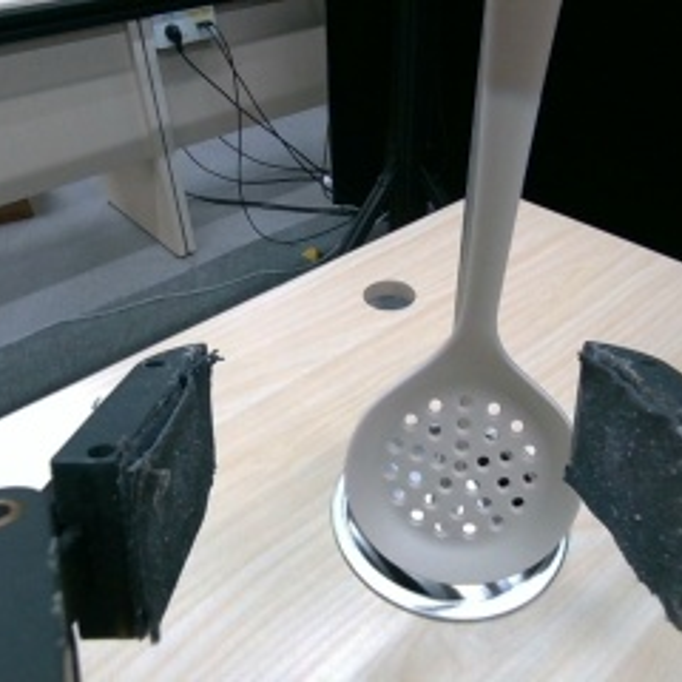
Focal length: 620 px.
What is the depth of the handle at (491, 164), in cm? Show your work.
True size ≈ 1.7 cm
Edges: (469, 161), (525, 170)
Size in pixels = √((525 − 469)² + (170 − 161)²) = 57 px
Depth = focal length × true size ÷ size in pixels = 620 × 1.7 ÷ 57 = 18.5 cm
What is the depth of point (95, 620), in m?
0.072
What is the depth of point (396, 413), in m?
0.275
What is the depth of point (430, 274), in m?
0.614
